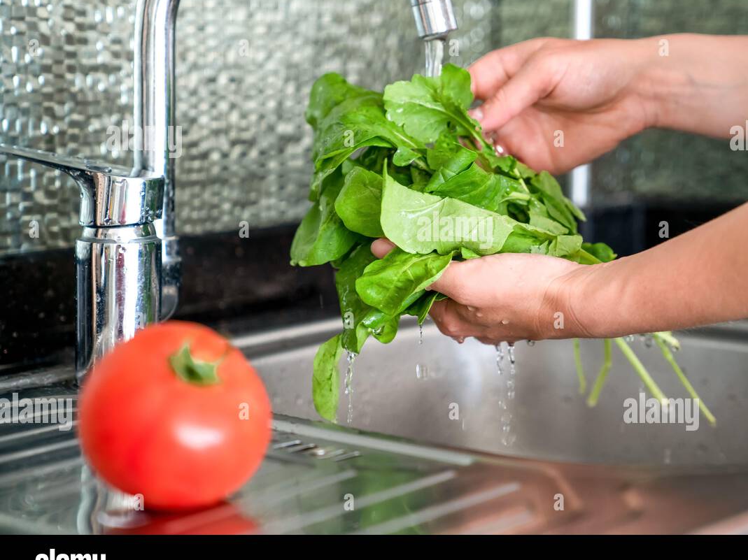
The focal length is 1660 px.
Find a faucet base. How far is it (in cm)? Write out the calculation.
Pixel: (114, 288)
Edge pixels: (81, 380), (132, 226)
Apparent size = sqrt((132 - 81)**2 + (380 - 226)**2) = 162 px
True size ~ 8.6 cm
Distance from the camera = focal length * true size / apparent size = 1660 * 8.6 / 162 = 88.1 cm
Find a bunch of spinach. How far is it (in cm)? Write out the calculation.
Pixel: (418, 191)
Edge pixels: (308, 122), (712, 417)
Apparent size = sqrt((712 - 308)**2 + (417 - 122)**2) = 500 px
True size ~ 27.8 cm
Distance from the camera = focal length * true size / apparent size = 1660 * 27.8 / 500 = 92.3 cm
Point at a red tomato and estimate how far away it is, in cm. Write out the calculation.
Pixel: (175, 416)
Edge pixels: (80, 396), (269, 436)
Apparent size = sqrt((269 - 80)**2 + (436 - 396)**2) = 193 px
True size ~ 8.7 cm
Distance from the camera = focal length * true size / apparent size = 1660 * 8.7 / 193 = 74.8 cm
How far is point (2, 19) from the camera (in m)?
1.00
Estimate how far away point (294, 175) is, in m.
1.23
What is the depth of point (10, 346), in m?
1.01
